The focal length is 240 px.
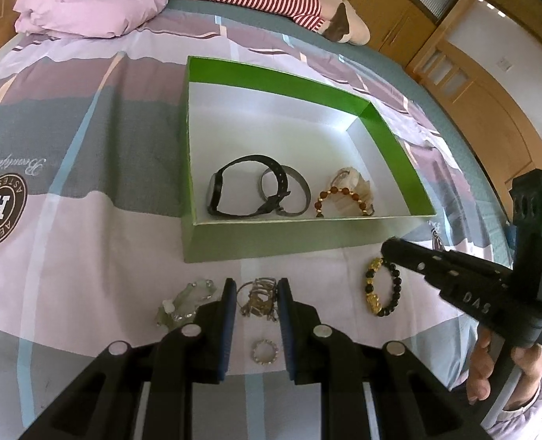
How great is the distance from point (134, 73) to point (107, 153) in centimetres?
17.0

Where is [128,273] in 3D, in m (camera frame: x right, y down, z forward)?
(-0.106, 0.040, 0.155)

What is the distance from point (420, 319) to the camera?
25.1 cm

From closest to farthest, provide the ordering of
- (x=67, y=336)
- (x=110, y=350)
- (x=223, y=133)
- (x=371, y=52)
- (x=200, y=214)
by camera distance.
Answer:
(x=110, y=350) < (x=67, y=336) < (x=200, y=214) < (x=223, y=133) < (x=371, y=52)

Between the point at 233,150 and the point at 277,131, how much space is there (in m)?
0.075

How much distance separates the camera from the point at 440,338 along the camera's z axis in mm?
252

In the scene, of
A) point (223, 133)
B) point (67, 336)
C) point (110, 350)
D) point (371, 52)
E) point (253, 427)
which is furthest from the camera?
point (371, 52)

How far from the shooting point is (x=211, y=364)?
66 mm

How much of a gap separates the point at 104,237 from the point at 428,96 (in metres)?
1.626

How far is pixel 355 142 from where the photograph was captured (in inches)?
14.01

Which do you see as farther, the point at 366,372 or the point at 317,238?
the point at 317,238

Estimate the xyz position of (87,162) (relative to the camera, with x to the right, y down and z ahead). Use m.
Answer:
(-0.168, -0.055, 0.172)

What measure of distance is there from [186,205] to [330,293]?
0.153 meters

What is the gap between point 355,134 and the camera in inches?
13.91

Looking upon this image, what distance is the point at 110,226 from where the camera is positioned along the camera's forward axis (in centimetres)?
15.9

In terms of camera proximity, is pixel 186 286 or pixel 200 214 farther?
pixel 200 214

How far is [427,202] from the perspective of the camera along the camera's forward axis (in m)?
0.249

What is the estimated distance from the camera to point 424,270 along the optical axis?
0.143 metres

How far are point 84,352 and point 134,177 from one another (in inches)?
6.16

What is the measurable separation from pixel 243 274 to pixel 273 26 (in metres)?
0.758

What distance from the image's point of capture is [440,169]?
0.481 metres

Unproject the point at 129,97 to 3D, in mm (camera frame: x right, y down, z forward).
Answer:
(-171, -153, 234)

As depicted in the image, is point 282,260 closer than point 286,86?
Yes
